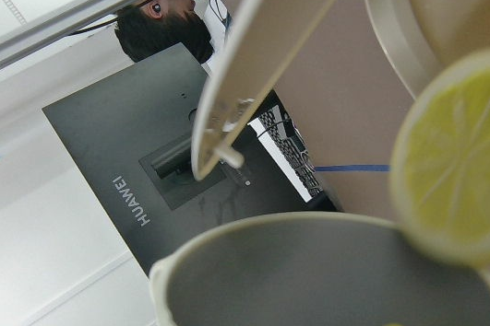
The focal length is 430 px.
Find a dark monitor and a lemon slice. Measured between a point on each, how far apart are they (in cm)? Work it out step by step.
Dark monitor: pixel (149, 180), depth ≈ 80.4 cm
Lemon slice: pixel (486, 157), depth ≈ 13.1 cm
Difference across the image ≈ 30.9 cm
Depth difference = 80.4 - 13.1 = 67.3 cm
Distance = sqrt(difference across the image^2 + depth difference^2) = sqrt(30.9^2 + 67.3^2) = 74.1 cm
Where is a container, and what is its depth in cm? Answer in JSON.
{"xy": [288, 299], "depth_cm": 14.6}
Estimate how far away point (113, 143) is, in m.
0.824
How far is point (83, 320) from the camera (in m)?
2.401
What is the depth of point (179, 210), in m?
0.790
